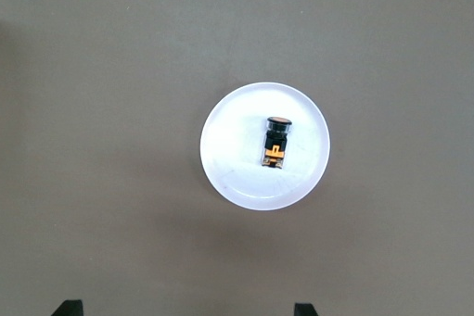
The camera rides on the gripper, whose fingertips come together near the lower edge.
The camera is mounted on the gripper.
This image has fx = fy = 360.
- remaining gripper advance to the plate at (235,129) (cm): 37.4
- the plate at (235,129) left or right of hand: right
- required vertical gripper shift to the plate at (235,129), wrist frame (cm; count down as positive): -9.3
